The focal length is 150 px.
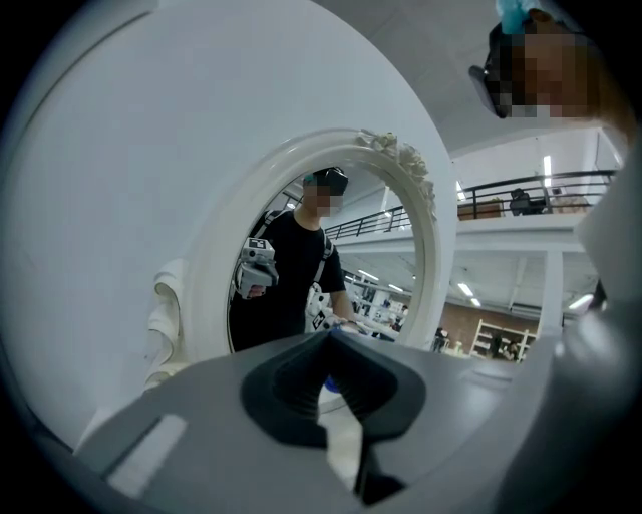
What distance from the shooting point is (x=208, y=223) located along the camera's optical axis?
15.0cm

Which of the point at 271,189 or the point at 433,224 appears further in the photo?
the point at 433,224

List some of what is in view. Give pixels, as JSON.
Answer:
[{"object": "black shirt", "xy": [291, 270]}]

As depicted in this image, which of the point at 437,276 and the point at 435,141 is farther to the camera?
the point at 435,141

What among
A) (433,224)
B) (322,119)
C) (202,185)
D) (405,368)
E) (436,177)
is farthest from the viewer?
(436,177)

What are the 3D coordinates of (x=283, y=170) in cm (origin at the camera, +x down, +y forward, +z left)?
(-11.1, 17.5, 5.1)

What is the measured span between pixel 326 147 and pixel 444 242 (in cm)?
55.2

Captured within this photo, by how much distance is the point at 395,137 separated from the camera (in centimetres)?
24.6

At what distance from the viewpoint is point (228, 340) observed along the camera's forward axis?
17.4 centimetres

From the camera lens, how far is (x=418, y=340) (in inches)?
14.21

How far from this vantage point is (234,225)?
15.7cm

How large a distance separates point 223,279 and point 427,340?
0.530 meters

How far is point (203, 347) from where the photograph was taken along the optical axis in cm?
14.1

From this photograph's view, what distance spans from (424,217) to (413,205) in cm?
4.4

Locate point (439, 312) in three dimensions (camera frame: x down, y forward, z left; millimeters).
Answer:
(225, 502, -469)

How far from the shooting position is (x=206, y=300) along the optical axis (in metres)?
0.145

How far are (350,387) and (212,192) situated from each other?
0.783 ft

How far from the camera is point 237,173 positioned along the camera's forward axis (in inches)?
6.31
